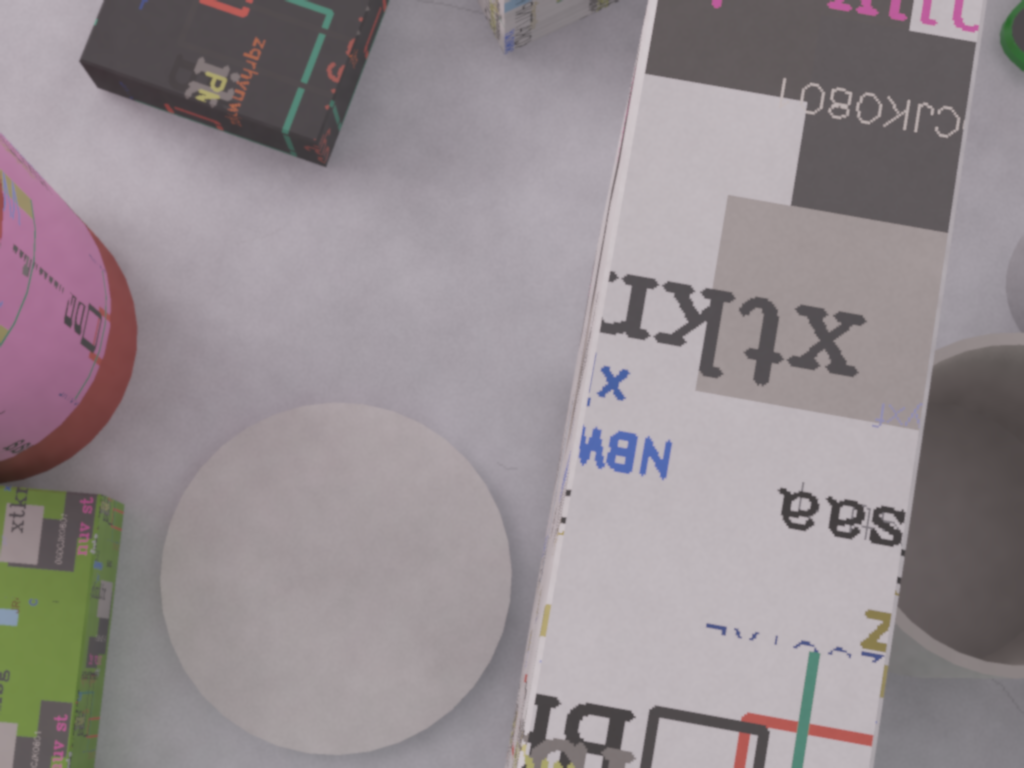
From this vantage point, how far off is the spot at 338,557?
[1] 56 cm
[2] 31 cm
[1] 56 cm
How long would a straight line from the spot at 53,574 to the coaster near 335,578 be?
[1] 17 cm
[2] 8 cm
[3] 4 cm
[2] 8 cm
I want to know how far the coaster near 335,578 is from the camera.
[1] 56 cm
[2] 103 cm
[1] 56 cm
Which one is closer up, the spot at 786,699 or the spot at 360,526?
[1] the spot at 786,699
[2] the spot at 360,526
[1] the spot at 786,699
Please give distance of the spot at 338,557 from the spot at 871,622.
[1] 29 cm
[2] 14 cm
[1] 29 cm
From the camera's point of view, is the spot at 871,622 or the spot at 573,203 farther away?
[1] the spot at 871,622
[2] the spot at 573,203
[2] the spot at 573,203
